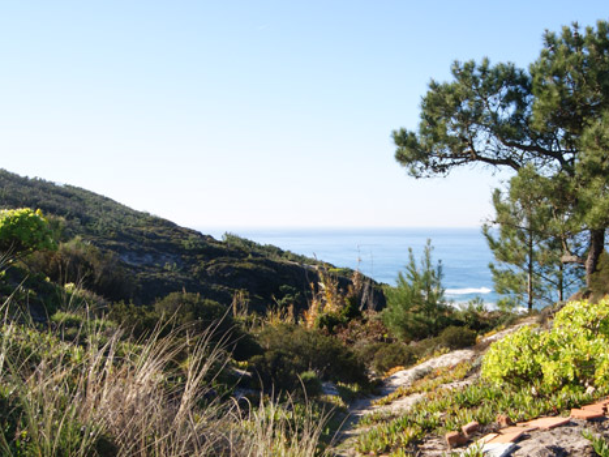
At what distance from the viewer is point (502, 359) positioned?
4235 mm

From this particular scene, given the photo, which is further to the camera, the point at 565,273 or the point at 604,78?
the point at 565,273

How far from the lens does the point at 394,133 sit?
586 inches

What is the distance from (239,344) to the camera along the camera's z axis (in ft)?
26.3

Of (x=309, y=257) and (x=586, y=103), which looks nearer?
(x=586, y=103)

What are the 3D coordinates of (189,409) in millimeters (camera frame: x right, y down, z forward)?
(-606, 985, 3301)

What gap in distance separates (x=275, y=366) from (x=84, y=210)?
2362 cm

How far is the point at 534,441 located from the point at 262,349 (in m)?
5.42

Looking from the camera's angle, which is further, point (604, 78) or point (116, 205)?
point (116, 205)

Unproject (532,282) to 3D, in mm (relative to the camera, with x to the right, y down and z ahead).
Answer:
(5886, 1405, 14242)

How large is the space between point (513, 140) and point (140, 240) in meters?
16.8

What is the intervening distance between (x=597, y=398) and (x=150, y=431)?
292 centimetres

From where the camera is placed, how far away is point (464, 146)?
14.3m

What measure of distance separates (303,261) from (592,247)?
60.3ft

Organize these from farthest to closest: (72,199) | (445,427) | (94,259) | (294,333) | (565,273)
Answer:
(72,199) > (565,273) > (94,259) > (294,333) > (445,427)

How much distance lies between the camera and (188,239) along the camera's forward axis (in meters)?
27.2

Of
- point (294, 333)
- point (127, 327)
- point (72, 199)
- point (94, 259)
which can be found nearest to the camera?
point (127, 327)

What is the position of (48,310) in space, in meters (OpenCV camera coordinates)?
(-3.28, 1.07, 8.26)

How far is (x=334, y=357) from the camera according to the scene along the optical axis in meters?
8.52

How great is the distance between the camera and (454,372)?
23.3 ft

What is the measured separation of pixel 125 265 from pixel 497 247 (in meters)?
12.3

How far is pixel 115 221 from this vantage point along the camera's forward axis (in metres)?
28.2

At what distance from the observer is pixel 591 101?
13.1 metres
